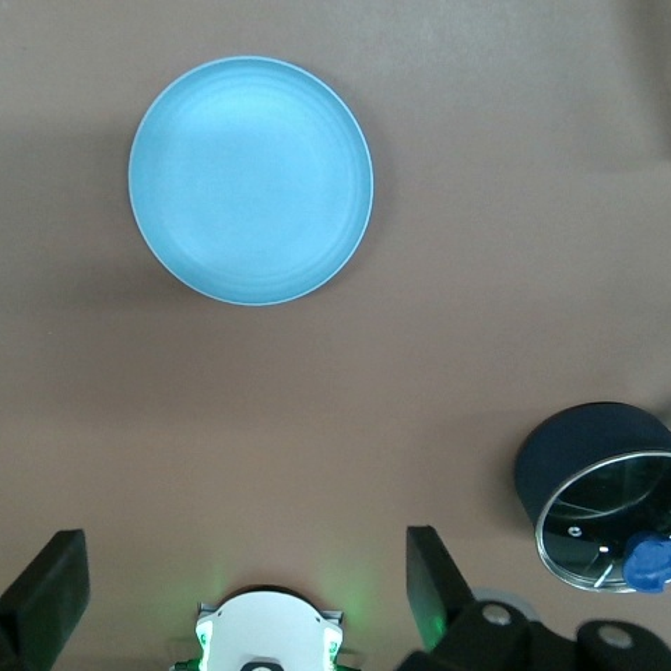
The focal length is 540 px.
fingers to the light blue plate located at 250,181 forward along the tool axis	31.3 cm
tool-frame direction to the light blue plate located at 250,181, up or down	up
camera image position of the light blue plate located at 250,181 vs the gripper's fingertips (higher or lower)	higher
